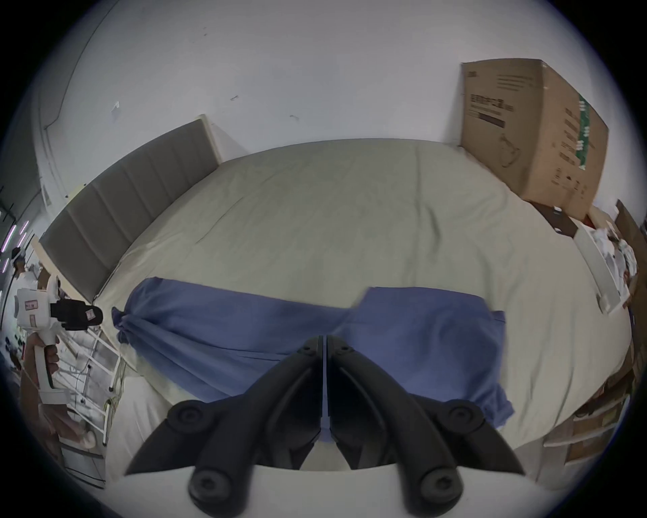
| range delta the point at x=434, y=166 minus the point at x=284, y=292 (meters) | 0.252 |
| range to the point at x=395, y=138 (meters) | 0.825 |
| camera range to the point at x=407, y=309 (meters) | 0.221 |
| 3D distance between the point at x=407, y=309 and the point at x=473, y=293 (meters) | 0.114 |
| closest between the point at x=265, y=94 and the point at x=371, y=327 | point at x=371, y=327 |
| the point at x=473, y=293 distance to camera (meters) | 0.221 |
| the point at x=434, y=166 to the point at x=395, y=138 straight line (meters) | 0.429 |
